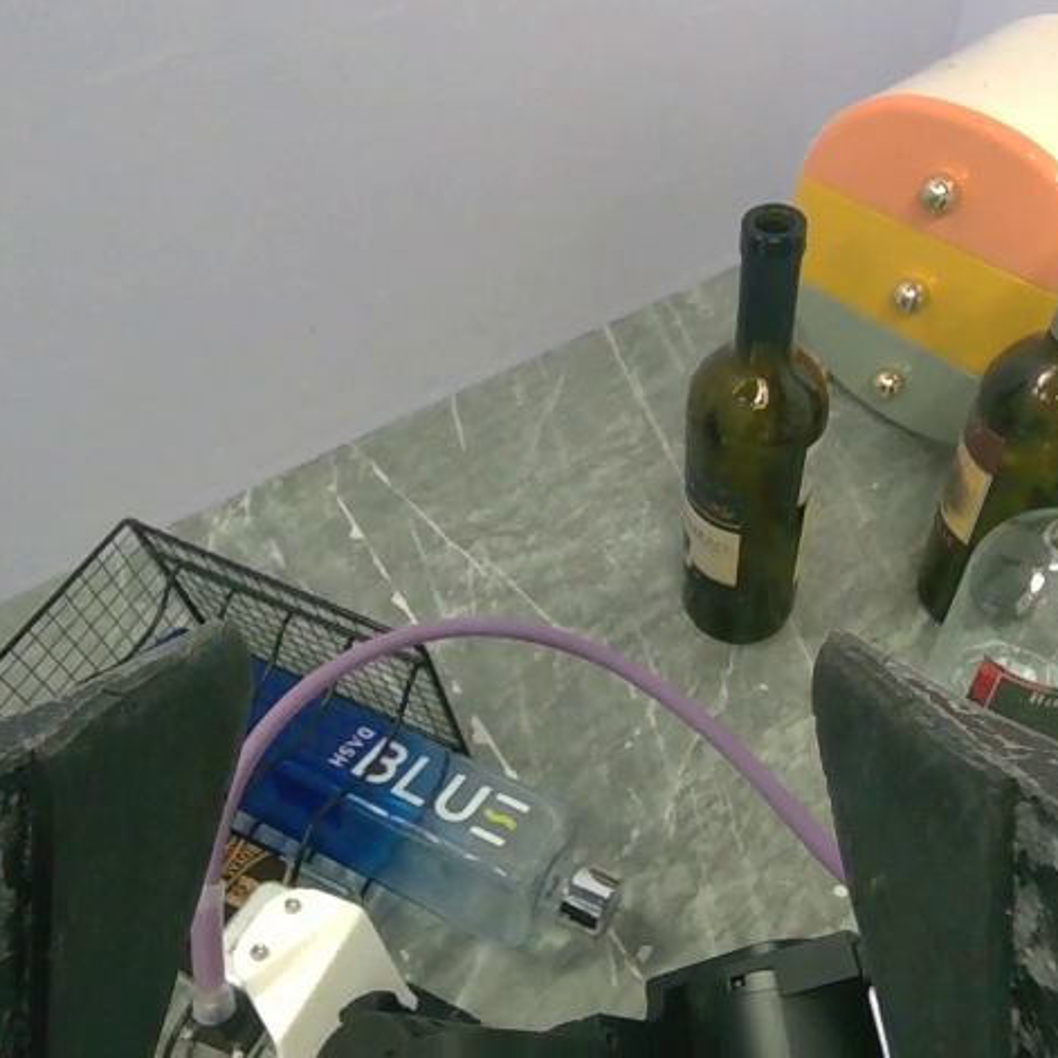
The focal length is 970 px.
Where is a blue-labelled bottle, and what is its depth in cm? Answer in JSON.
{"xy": [454, 834], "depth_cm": 48.0}
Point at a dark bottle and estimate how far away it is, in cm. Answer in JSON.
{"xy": [1056, 394], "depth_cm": 47.9}
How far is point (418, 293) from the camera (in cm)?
72.8
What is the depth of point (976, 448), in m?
0.523
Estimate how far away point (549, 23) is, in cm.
64.8
